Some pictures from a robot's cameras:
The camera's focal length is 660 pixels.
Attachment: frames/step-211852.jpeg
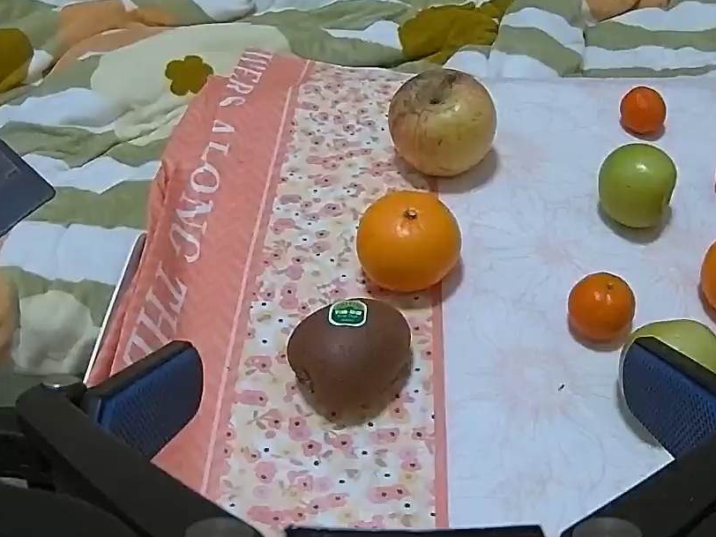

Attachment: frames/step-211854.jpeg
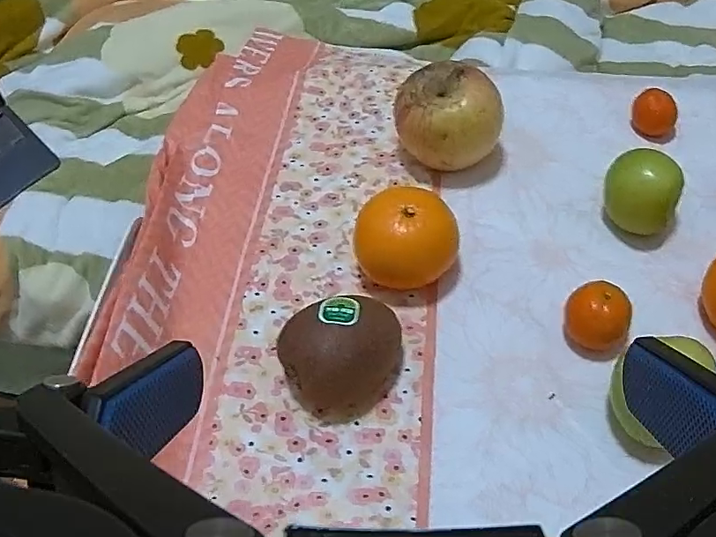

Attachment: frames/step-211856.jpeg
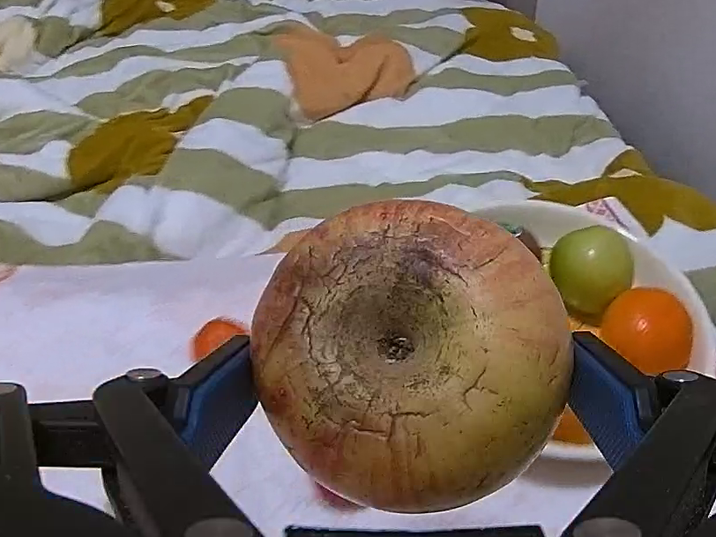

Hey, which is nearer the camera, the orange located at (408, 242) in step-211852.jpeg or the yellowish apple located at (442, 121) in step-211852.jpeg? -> The orange is in front.
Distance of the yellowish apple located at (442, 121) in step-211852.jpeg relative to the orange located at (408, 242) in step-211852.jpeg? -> 0.095 metres or so.
